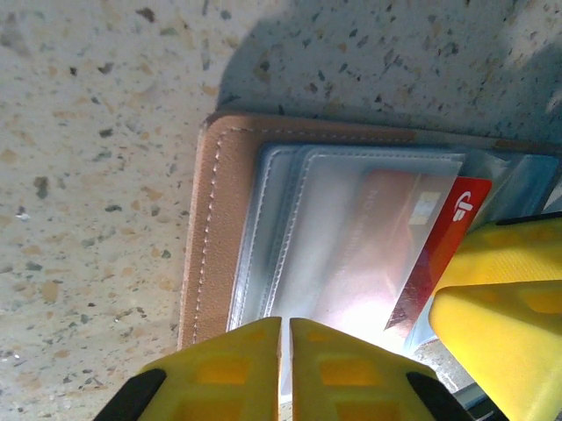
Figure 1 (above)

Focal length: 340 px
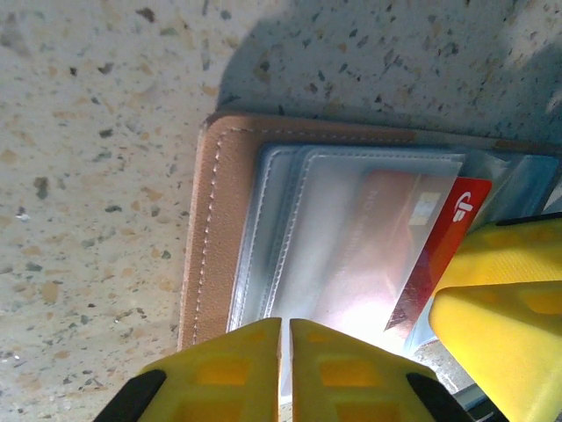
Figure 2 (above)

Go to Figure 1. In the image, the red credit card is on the right.
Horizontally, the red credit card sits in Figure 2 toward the right.
